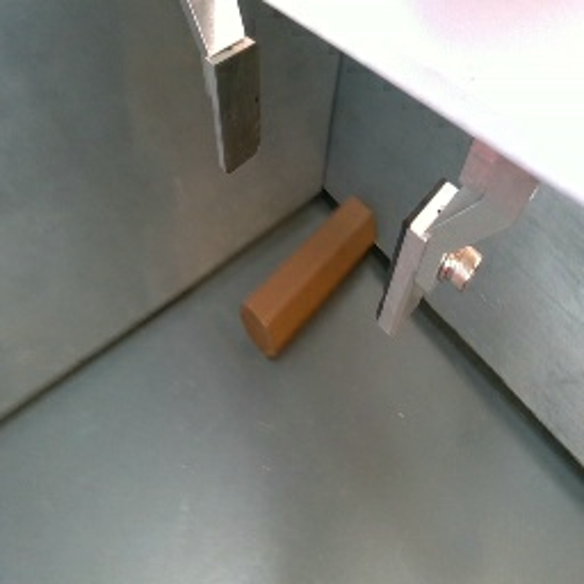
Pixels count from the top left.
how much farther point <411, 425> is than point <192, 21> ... 71 millimetres
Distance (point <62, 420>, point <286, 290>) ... 139 millimetres
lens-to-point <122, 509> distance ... 181 millimetres
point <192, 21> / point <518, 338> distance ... 209 millimetres
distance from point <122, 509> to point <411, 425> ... 161 millimetres
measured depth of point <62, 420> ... 201 millimetres
